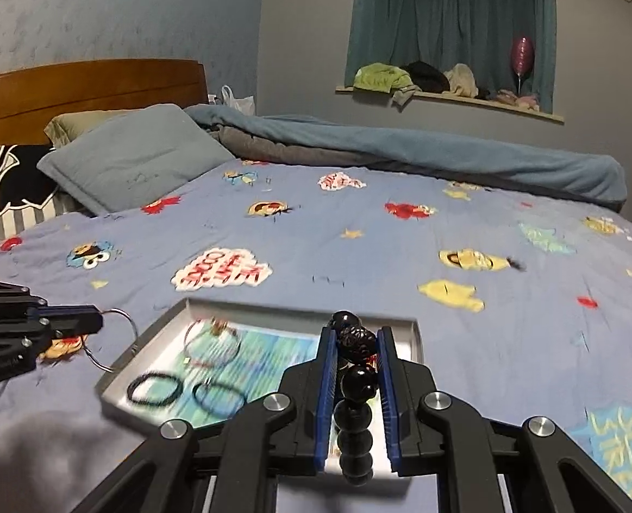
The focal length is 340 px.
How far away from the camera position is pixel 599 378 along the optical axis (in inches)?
10.02

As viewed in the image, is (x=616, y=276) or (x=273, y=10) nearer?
(x=616, y=276)

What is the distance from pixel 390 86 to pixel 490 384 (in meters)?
2.155

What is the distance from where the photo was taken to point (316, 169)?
114.8 centimetres

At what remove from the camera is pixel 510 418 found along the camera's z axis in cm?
24.2

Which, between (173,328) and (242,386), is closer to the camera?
(242,386)

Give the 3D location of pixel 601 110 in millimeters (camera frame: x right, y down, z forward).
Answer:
(1897, -1014, 1476)

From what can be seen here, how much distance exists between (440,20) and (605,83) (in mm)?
1426

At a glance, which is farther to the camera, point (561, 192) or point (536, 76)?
point (536, 76)

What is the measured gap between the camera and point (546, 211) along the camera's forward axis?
31.16 inches

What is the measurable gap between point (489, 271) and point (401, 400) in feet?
1.654

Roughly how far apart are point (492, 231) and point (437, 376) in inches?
18.95

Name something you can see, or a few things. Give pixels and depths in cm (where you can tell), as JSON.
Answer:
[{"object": "folded blanket", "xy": [412, 156], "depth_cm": 112.5}, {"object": "bangle", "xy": [113, 336]}, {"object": "tray", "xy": [415, 331], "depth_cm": 33.7}, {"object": "beads", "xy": [358, 380], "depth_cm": 11.0}]

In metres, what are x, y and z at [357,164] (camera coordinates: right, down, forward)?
(0.150, -0.338, 1.193)

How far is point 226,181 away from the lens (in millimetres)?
989

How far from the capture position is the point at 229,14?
1793 millimetres

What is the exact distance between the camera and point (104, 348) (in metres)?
0.355

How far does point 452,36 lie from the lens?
2.146 m
